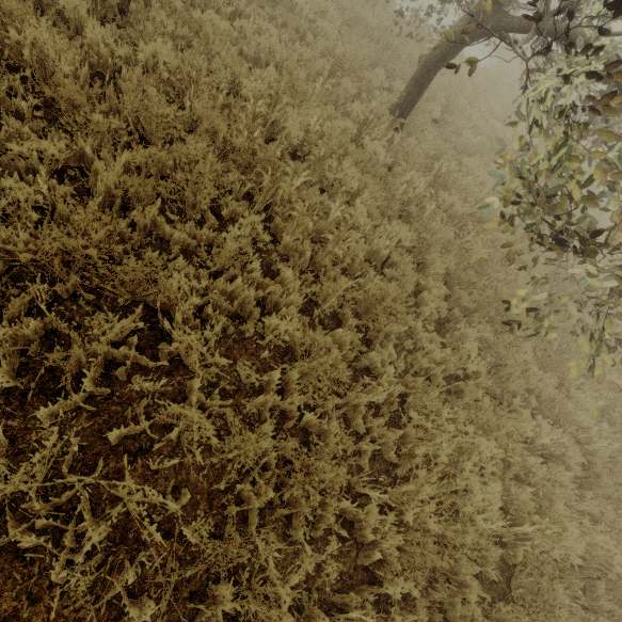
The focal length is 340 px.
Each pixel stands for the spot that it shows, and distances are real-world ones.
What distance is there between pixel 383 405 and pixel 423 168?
510cm

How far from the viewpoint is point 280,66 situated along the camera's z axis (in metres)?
6.31

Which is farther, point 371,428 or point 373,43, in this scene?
point 373,43

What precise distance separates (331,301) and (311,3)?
7.59m

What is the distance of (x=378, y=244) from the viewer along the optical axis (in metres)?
4.97

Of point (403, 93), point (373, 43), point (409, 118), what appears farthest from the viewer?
point (373, 43)

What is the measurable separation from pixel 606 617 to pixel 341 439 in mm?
4010

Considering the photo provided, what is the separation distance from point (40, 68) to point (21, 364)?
332 centimetres

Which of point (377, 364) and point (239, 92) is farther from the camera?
point (239, 92)

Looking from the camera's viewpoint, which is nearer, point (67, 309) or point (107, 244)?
point (67, 309)

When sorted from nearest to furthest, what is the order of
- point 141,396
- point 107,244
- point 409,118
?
point 141,396, point 107,244, point 409,118

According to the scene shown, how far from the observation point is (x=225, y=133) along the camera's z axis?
4172 millimetres

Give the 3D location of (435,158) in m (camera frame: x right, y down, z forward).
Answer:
(2.89, -3.52, 7.77)

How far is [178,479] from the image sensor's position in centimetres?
284

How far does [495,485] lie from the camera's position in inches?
150

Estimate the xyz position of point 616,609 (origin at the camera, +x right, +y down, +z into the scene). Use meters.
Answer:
(3.52, 3.44, 3.91)

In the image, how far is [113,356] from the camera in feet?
9.53

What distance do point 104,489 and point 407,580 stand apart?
280 cm

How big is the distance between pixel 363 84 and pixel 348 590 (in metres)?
8.55

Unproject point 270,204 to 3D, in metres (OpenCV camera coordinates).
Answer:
(-0.56, -1.50, 4.78)

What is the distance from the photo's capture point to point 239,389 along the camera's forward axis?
341 centimetres

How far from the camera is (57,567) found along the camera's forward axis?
83.8 inches

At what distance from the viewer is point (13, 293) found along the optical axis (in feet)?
9.52
